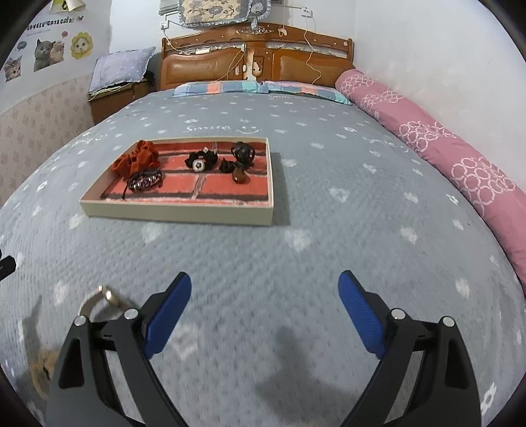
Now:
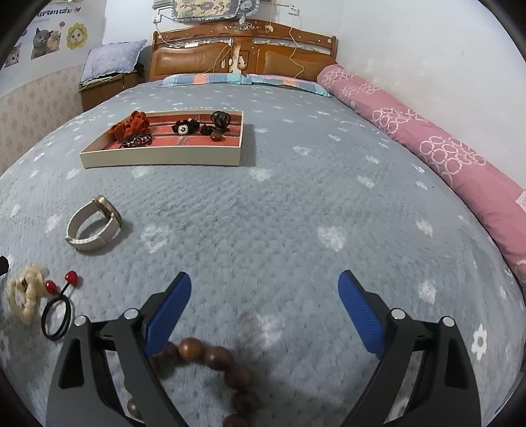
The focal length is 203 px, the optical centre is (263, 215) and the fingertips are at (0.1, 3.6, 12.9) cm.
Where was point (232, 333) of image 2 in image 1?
out of view
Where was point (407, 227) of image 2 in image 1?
[447, 293]
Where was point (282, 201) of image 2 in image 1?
[326, 282]
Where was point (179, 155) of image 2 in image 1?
[197, 214]
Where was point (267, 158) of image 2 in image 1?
[302, 211]
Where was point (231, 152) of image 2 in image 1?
[262, 212]
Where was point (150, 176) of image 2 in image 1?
[165, 241]
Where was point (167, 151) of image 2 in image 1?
[183, 208]
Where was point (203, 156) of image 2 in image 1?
[228, 216]
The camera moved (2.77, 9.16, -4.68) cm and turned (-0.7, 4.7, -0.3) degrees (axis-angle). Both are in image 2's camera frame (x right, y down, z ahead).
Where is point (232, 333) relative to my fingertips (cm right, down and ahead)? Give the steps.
Match in image 1: out of view, so can't triangulate
Depth ≈ 13.6 cm
Right of the camera ≈ -2.4 cm
Down from the camera ≈ 9.1 cm
From the fingertips = (right, down, depth) − fingertips = (-2.4, 9.1, 13.6) − (0.1, 3.6, 12.9) = (-2.5, 5.5, 0.7) cm
Between the fingers? no
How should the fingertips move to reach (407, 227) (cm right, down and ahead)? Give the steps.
Match in image 1: (447, 293)
Lens distortion: too large to triangulate
Depth ≈ 25.1 cm
Right of the camera ≈ 21.8 cm
Down from the camera ≈ 1.7 cm
From the fingertips = (right, down, depth) − fingertips = (21.8, 1.7, 25.1) − (0.1, 3.6, 12.9) = (21.7, -1.9, 12.2) cm
Between the fingers? no
